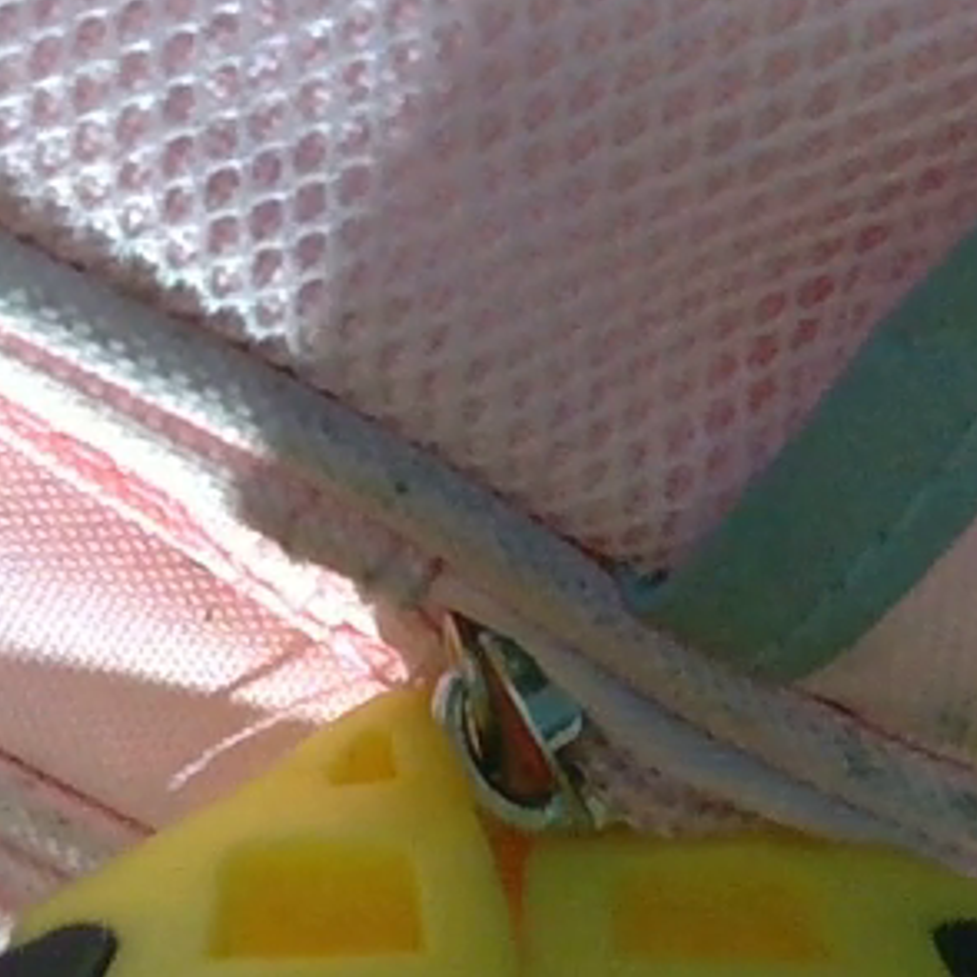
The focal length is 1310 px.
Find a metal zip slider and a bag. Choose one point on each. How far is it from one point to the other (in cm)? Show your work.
Metal zip slider: pixel (506, 716), depth ≈ 7.8 cm
Bag: pixel (749, 108), depth ≈ 6.9 cm
Offset in the image plane ≈ 3.7 cm
Depth offset = 7.8 - 6.9 = 0.9 cm
Total distance = √(offset in the image plane² + depth offset²) = √(3.7² + 0.9²) = 3.8 cm
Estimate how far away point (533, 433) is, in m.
0.075
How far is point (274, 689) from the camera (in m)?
0.109
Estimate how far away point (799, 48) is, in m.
0.067
